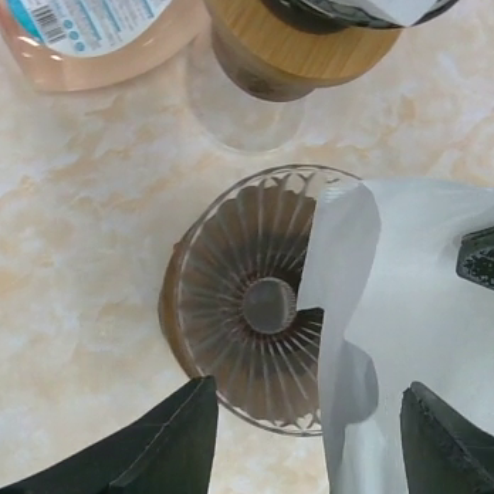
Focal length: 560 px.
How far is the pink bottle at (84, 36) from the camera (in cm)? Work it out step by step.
Actual span: about 10.8 cm
Opposite edges: (3, 36), (193, 36)
Apparent span = 193 - 3 = 190 px
Depth = focal length * actual span / apparent span = 560 * 10.8 / 190 = 31.8 cm
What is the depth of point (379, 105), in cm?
41.4
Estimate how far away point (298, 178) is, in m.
0.20
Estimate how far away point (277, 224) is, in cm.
22.6
